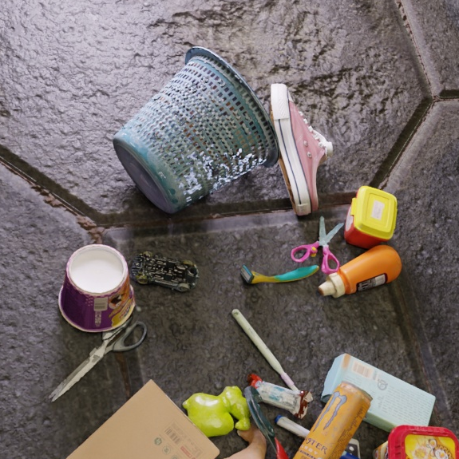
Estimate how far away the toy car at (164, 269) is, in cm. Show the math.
Edge pixels: (131, 265), (197, 280)
True size across the view ≈ 10.5 cm
Apparent size = √((197 - 131)² + (280 - 265)²) = 68 px
Focal length ≈ 730 px
Depth = focal length × true size / apparent size = 730 × 10.5 / 68 = 112.7 cm
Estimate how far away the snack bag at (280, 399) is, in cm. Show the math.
Edge pixels: (247, 380), (308, 407)
True size across the view ≈ 10.2 cm
Apparent size = √((308 - 247)² + (407 - 380)²) = 67 px
Depth = focal length × true size / apparent size = 730 × 10.2 / 67 = 111.1 cm
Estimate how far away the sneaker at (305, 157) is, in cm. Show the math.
Edge pixels: (284, 84), (306, 215)
True size across the view ≈ 23.1 cm
Apparent size = √((306 - 284)² + (215 - 84)²) = 133 px
Depth = focal length × true size / apparent size = 730 × 23.1 / 133 = 126.8 cm
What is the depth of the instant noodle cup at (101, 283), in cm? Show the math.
Edge pixels: (96, 244), (96, 333)
True size across the view ≈ 12.9 cm
Apparent size = 333 - 244 = 89 px
Depth = focal length × true size / apparent size = 730 × 12.9 / 89 = 105.8 cm
